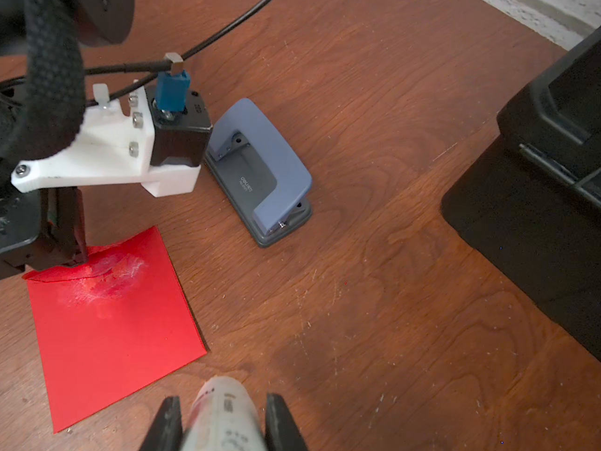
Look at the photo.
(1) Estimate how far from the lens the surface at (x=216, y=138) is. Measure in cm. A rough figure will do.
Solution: About 26 centimetres.
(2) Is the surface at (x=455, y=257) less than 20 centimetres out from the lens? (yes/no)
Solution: No.
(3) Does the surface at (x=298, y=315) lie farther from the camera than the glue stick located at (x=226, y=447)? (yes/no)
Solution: Yes.
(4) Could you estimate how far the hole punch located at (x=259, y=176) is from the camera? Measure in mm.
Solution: It's 276 millimetres away.
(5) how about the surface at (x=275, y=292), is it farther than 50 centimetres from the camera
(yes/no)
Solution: No.
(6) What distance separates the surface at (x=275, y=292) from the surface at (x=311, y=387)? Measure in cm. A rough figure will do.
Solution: Roughly 7 centimetres.
